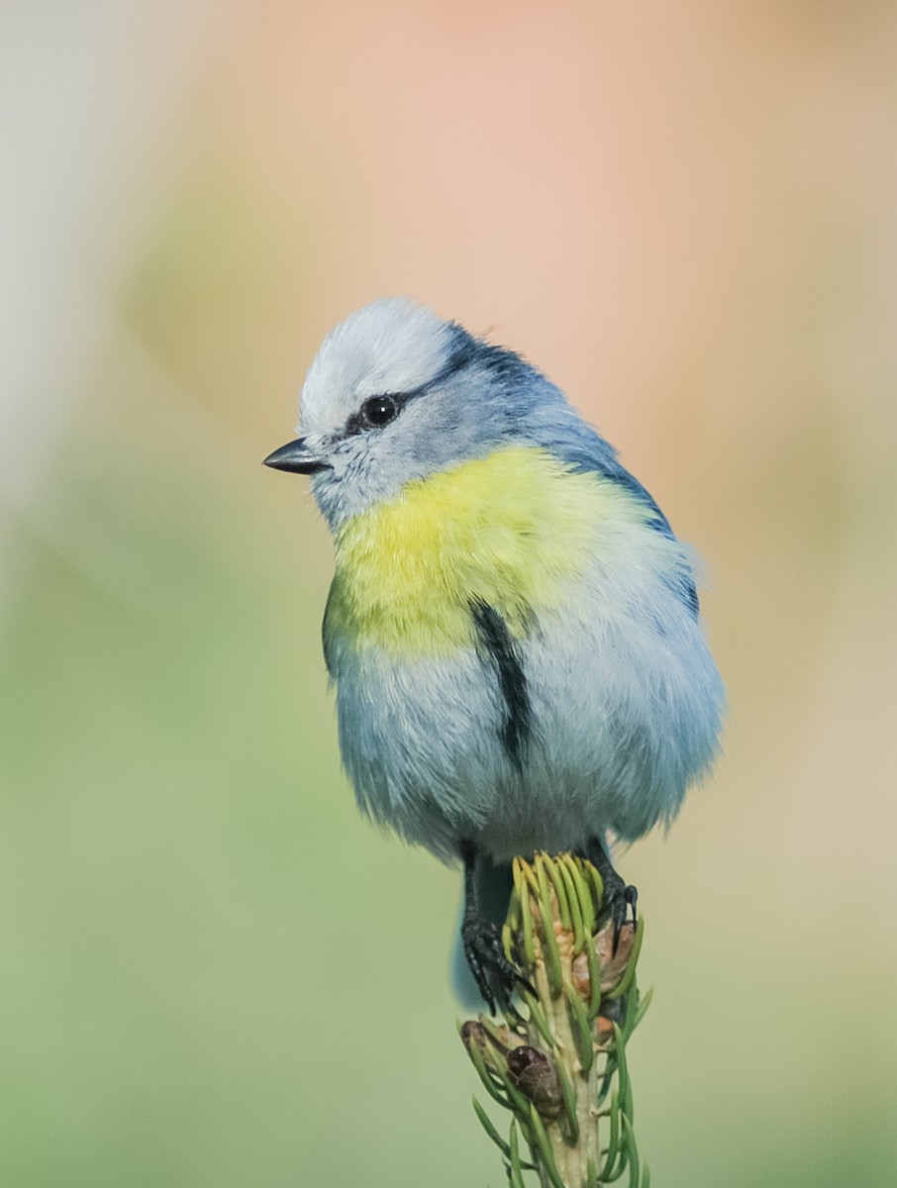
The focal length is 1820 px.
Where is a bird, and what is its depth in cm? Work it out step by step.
Position in the image: (495, 612)
Edge pixels: (394, 297), (614, 933)
Size in the image = sqrt((614 - 394)^2 + (933 - 297)^2) = 673 px
Real size ≈ 8.3 cm
Depth = focal length * real size / size in the image = 1820 * 8.3 / 673 = 22.4 cm
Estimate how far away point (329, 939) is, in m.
0.297
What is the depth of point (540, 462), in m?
0.228
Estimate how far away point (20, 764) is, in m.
0.311
